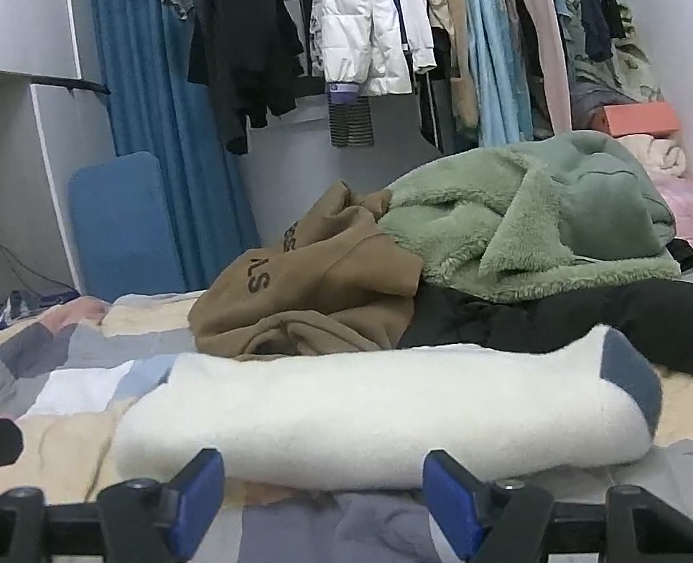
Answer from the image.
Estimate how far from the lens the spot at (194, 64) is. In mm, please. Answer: 2098mm
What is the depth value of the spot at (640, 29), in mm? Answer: 1988mm
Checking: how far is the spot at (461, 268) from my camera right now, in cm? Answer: 78.2cm
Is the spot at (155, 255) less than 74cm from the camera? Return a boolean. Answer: False
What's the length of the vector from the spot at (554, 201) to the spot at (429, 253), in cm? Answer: 21.4cm
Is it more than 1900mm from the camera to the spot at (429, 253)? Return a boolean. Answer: False
